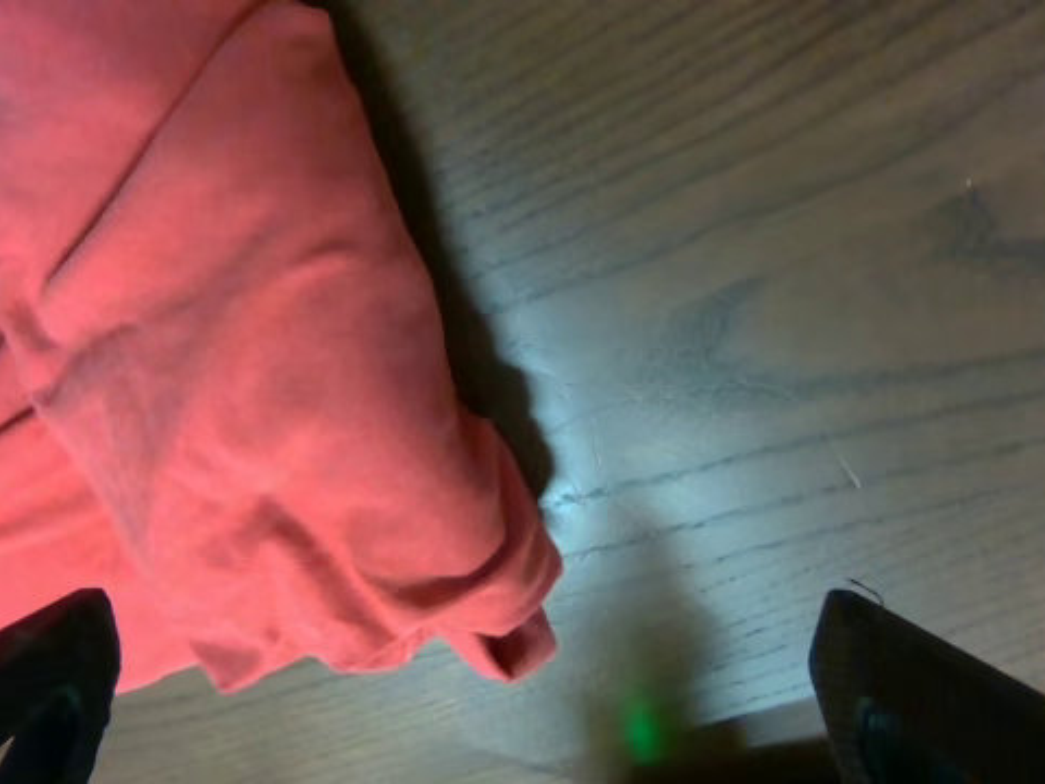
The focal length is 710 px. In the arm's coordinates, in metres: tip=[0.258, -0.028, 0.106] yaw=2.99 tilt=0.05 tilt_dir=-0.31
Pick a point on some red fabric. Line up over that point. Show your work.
Red fabric: pixel (116, 362)
Where the gripper would land: (485, 340)
Offset right in the picture ≈ -0.088 m
Offset up in the picture ≈ 0.008 m (measured in the arm's xy plane; from this camera angle, the point appears below the landing spot)
Picture right, in the arm's axes = (cos(yaw), sin(yaw)) = (cos(2.99), sin(2.99)) = (-0.989, 0.151)
Picture up, in the arm's axes = (-sin(yaw), cos(yaw)) = (-0.151, -0.989)
Move = offset right × picture right + offset up × picture up = -0.088 × (-0.989, 0.151) + 0.008 × (-0.151, -0.989) = (0.086, -0.021) m
Goal = tip + move = (0.258, -0.028) + (0.086, -0.021) = (0.344, -0.049) m
Distance to move = √(0.086² + (-0.021)²) = 0.089 m
Lined up before moving (within 0.02 m)? 0.089 ≥ 0.02, so no
